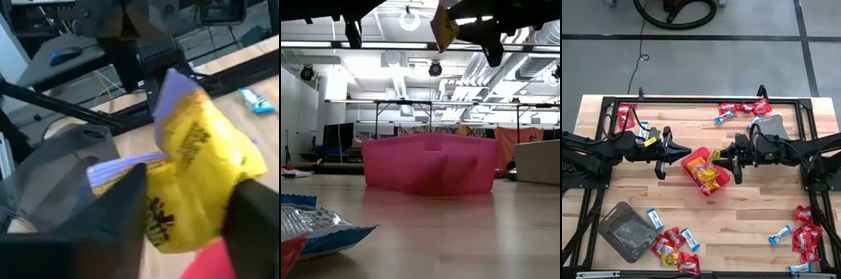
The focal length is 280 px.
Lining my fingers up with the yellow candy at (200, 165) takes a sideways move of 3 mm right.
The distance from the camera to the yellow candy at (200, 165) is 88 mm.
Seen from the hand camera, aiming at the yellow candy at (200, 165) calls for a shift up.
